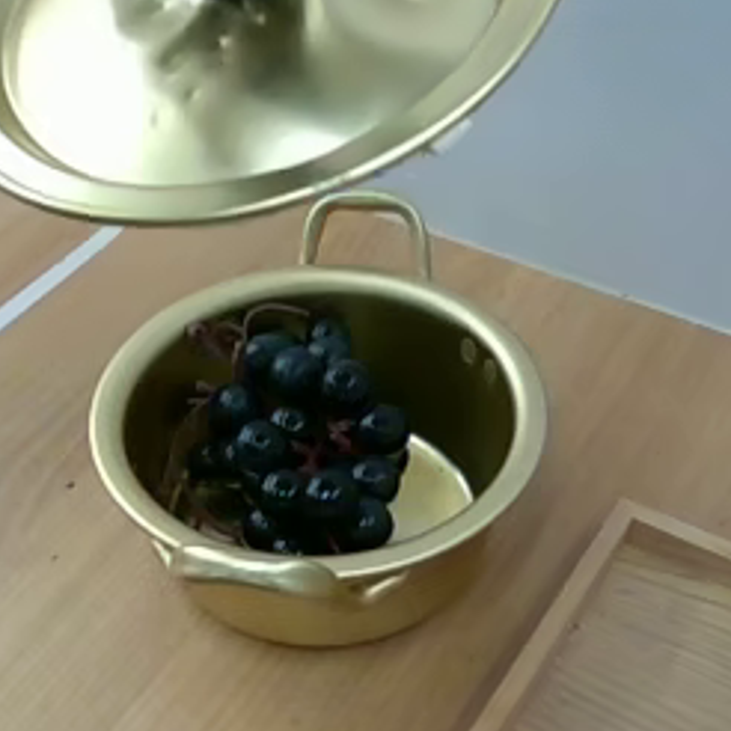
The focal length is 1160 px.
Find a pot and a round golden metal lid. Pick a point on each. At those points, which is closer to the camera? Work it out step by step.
Pot: at (444, 361), depth ≈ 47.5 cm
Round golden metal lid: at (114, 93), depth ≈ 29.4 cm
Depths: 29.4 < 47.5
Answer: round golden metal lid
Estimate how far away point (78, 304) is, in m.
0.58
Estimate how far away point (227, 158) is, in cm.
27.4
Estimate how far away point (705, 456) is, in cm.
50.1
